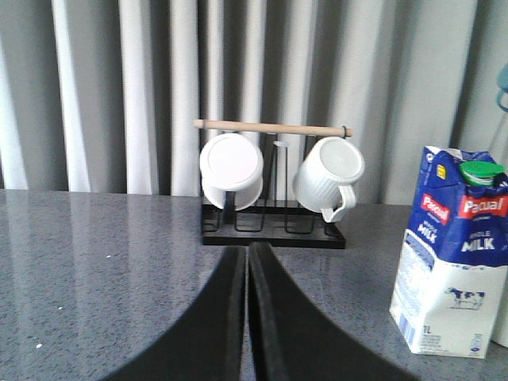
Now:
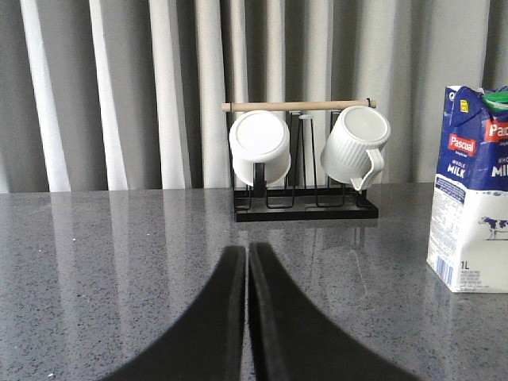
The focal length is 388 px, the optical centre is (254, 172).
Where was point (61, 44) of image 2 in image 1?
[20, 33]
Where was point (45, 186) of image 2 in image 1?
[1, 182]
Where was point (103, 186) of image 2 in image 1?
[64, 185]
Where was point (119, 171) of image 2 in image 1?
[81, 173]
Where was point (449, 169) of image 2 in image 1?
[420, 229]
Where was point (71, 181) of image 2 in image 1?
[29, 179]
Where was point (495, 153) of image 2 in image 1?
[468, 229]
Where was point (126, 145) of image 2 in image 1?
[89, 147]
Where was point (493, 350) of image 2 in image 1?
out of view
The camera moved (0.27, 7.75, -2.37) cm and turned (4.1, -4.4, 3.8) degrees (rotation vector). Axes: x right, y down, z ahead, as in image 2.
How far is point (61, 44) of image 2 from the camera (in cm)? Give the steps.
In image 1: (20, 33)
Lens distortion: small
With the camera's turn undone = (20, 33) rotated by (-4.1, 4.4, -3.8) degrees = (56, 82)
Shift in y = 82 - 44 = 38 px
Pixels from centre = 82 - 172 = -90 px
Depth = (focal length * move down - pixels from centre * move ahead) / shift = (388 * 7.75 - (-90) * (-2.37)) / 38 = (3007 - 213.3) / 38 = 2793.7 / 38 = 73.5 cm
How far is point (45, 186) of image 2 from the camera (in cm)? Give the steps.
In image 1: (1, 182)
Lens distortion: small
With the camera's turn undone = (1, 182) rotated by (-4.1, 4.4, -3.8) degrees = (42, 224)
Shift in y = 224 - 186 = 38 px
Pixels from centre = 224 - 172 = 52 px
Depth = (focal length * move down - pixels from centre * move ahead) / shift = (388 * 7.75 - 52 * (-2.37)) / 38 = (3007 - (-123.24)) / 38 = 3130.24 / 38 = 82.4 cm
